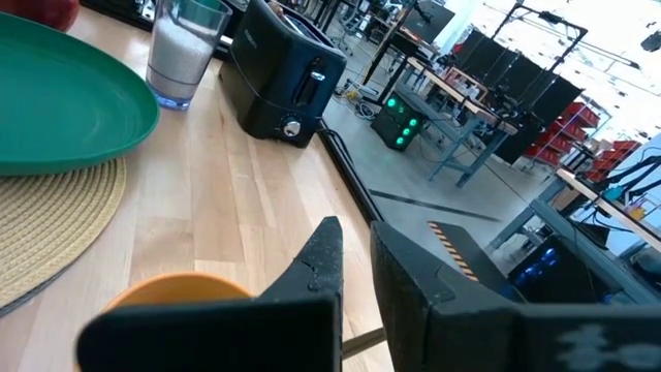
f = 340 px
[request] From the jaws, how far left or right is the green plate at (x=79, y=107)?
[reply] Left by 26.5 cm.
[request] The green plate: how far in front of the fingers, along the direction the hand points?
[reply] Approx. 25.1 cm.
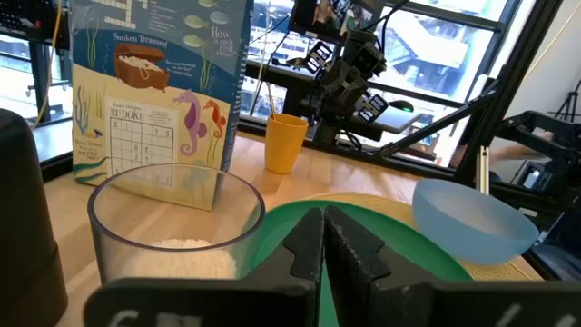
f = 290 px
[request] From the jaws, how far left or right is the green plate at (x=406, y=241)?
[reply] Right by 14.5 cm.
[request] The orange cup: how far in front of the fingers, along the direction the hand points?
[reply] Approx. 43.0 cm.
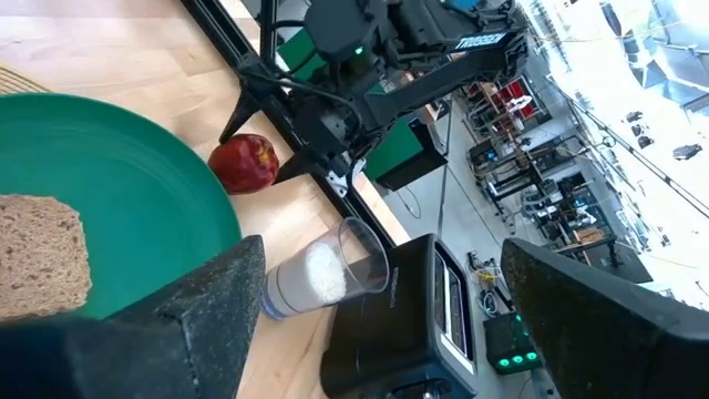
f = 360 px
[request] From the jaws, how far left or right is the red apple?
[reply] Left by 13.5 cm.
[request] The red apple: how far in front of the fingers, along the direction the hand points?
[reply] Approx. 30.2 cm.
